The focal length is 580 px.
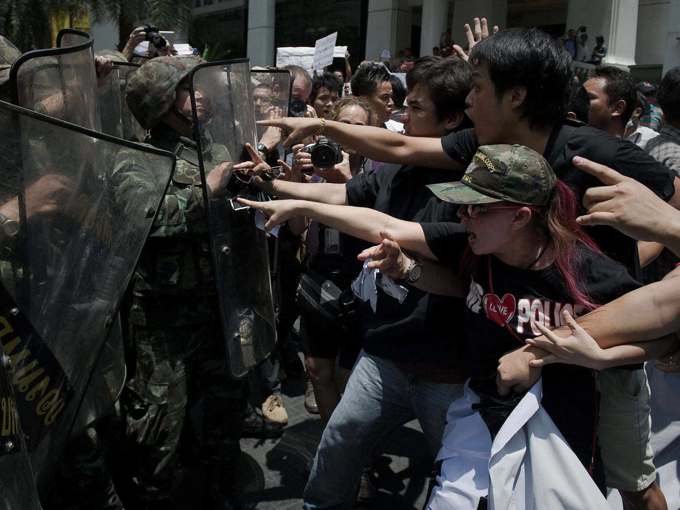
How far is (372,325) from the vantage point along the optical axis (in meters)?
2.17

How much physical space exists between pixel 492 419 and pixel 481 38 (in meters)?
1.91

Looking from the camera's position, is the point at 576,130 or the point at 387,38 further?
the point at 387,38

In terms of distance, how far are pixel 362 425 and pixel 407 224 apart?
76 cm

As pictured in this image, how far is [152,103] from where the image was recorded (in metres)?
2.34

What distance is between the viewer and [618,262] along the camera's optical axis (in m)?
1.72

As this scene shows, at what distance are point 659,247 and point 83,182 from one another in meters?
2.11

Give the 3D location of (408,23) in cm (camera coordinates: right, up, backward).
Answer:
(220, 747, -1889)

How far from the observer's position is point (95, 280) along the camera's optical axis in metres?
1.51

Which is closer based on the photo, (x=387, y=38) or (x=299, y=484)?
(x=299, y=484)

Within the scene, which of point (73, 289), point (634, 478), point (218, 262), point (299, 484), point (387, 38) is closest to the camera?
point (73, 289)

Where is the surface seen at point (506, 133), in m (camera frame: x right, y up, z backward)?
(0.53, 0.38, -1.85)

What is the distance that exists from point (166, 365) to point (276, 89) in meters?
1.30

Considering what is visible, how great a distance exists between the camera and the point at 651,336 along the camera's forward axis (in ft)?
5.14

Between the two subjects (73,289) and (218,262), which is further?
(218,262)

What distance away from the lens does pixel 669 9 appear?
12.6 meters

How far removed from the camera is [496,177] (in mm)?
1614

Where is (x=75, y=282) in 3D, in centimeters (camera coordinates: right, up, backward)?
(-65, -7, -144)

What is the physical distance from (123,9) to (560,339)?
606 inches

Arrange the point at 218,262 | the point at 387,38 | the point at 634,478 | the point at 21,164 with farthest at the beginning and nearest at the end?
the point at 387,38 → the point at 218,262 → the point at 634,478 → the point at 21,164

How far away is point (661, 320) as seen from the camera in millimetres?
1545

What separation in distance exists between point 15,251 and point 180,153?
1188 millimetres

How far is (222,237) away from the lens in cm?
213
